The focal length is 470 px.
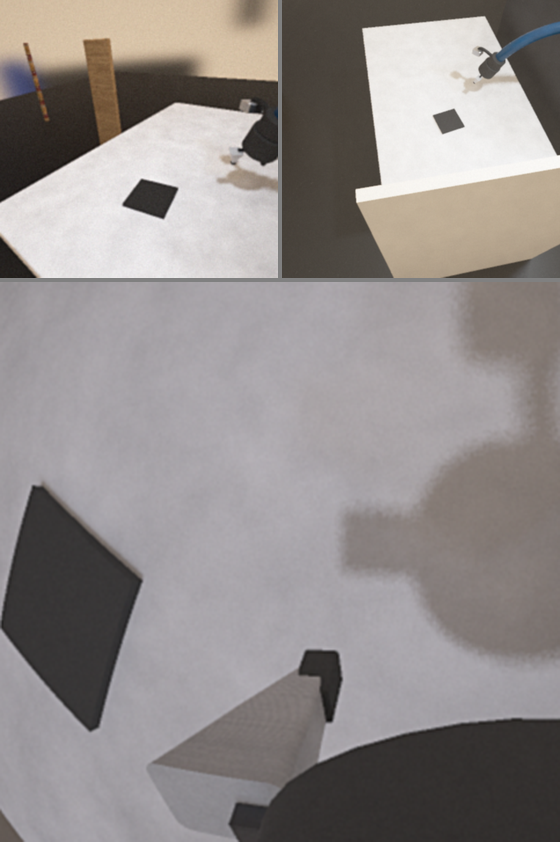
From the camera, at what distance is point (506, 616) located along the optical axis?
0.545 feet

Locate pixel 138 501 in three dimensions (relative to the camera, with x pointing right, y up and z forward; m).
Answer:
(-0.076, 0.030, 0.240)

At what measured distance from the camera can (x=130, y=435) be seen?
241 millimetres

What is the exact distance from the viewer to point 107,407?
24.9 cm

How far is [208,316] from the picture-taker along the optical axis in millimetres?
217

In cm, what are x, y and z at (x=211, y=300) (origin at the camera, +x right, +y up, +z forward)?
(-4.3, 13.0, 21.6)

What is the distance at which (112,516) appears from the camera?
9.82 inches

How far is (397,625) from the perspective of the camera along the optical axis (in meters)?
0.18

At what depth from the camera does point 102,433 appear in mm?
251

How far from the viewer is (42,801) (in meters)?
0.32

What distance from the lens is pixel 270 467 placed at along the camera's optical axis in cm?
20.5
